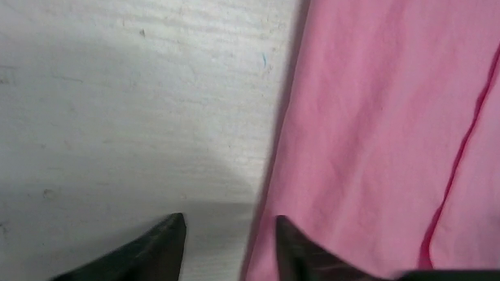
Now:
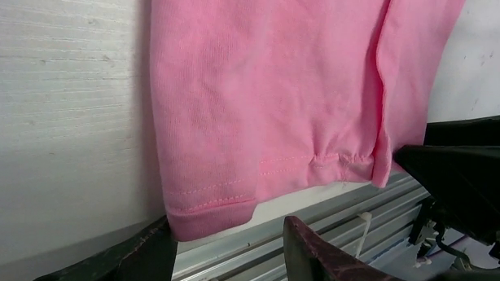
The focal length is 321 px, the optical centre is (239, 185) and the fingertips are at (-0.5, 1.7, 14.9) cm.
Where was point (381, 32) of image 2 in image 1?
[434, 232]
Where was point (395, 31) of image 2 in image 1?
[447, 232]
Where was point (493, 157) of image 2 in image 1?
out of view
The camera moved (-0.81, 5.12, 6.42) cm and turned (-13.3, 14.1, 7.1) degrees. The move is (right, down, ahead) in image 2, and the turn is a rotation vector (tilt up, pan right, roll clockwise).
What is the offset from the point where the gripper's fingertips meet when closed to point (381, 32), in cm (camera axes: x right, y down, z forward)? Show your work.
In image 1: (434, 232)
Lens distortion: small
Without the rotation = (434, 232) rotated by (13.3, -14.1, -7.1) degrees = (338, 139)
Disparity in y = 139 − 32 = 107 px
Pixels from centre = 139 − 185 = -46 px
Depth = (focal length × move down − pixels from centre × move ahead) ÷ disparity = (321 × 5.12 − (-46) × 6.42) ÷ 107 = (1643.52 − (-295.32)) ÷ 107 = 1938.84 ÷ 107 = 18.1 cm
Right of the camera = (x − centre x) × depth ÷ focal length = (381 − 239) × 18.1 ÷ 321 = 8.0 cm
Down from the camera = (y − centre y) × depth ÷ focal length = (32 − 185) × 18.1 ÷ 321 = -8.6 cm
From the fingertips = (right, down, depth) − fingertips = (8.0, -8.6, 18.1) − (-0.5, 1.7, 14.9) = (8.5, -10.3, 3.2) cm
Between the fingers? no
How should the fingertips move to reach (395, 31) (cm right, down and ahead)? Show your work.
In image 1: (447, 232)
Lens distortion: small
Without the rotation = (447, 232) rotated by (13.3, -14.1, -7.1) degrees = (348, 137)
Disparity in y = 137 − 31 = 106 px
Pixels from centre = 137 − 185 = -48 px
Depth = (focal length × move down − pixels from centre × move ahead) ÷ disparity = (321 × 5.12 − (-48) × 6.42) ÷ 106 = (1643.52 − (-308.16)) ÷ 106 = 1951.68 ÷ 106 = 18.4 cm
Right of the camera ≈ 9.1 cm
Down from the camera ≈ -9.0 cm
From the fingertips = (right, down, depth) − fingertips = (9.1, -9.0, 18.4) − (-0.5, 1.7, 14.9) = (9.6, -10.7, 3.5) cm
Between the fingers? no
